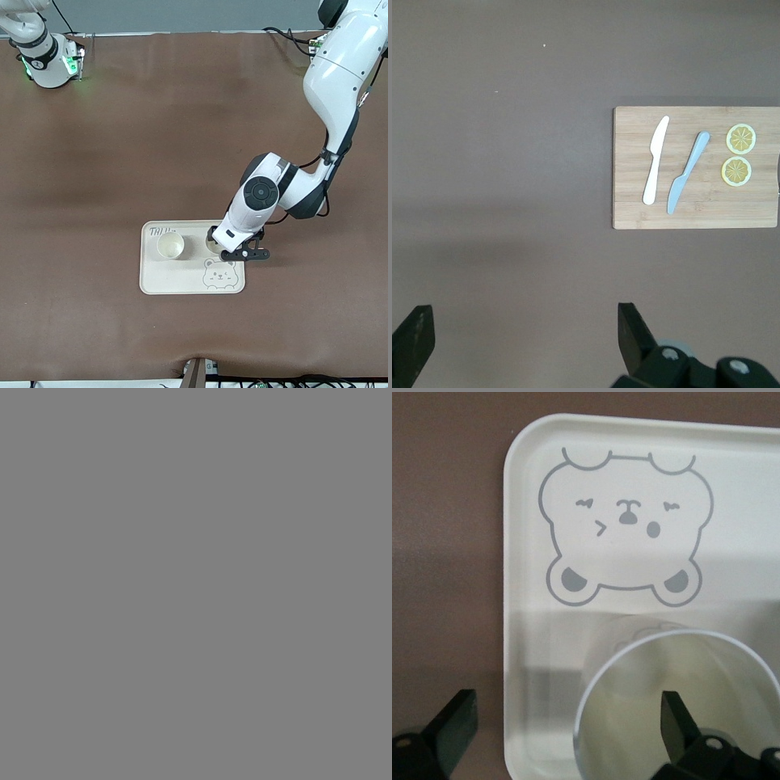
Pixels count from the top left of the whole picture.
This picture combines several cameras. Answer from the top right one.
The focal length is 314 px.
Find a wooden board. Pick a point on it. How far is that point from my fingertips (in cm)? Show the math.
Where the fingertips would meet: at (526, 309), depth ≈ 16.4 cm
Wooden board: at (697, 167), depth ≈ 60.5 cm
Forward = object depth − fingertip depth = 60.5 − 16.4 = 44.1 cm
Right of the fingertips ≈ 30.3 cm
Down from the fingertips ≈ -11.3 cm
Straight-line distance = √(forward² + right² + down²) = √(44.1² + 30.3² + (-11.3)²) = 54.7 cm
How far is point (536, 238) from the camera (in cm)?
62.7
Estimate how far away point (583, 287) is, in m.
0.64
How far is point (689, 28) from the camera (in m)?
0.60
